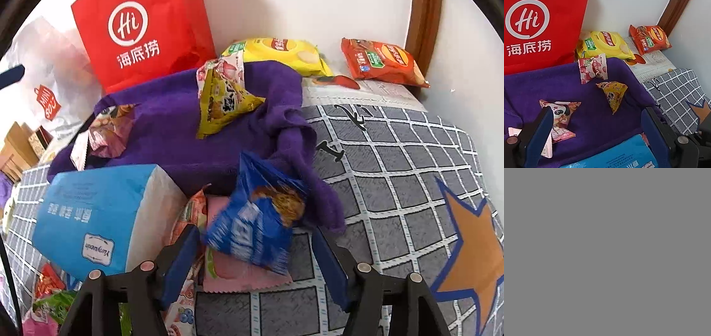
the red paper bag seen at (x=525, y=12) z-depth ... 8.4 inches
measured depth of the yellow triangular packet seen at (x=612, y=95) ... 13.0 inches
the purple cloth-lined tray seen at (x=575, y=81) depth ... 14.3 inches
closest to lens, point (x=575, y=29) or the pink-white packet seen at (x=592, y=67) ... point (x=575, y=29)
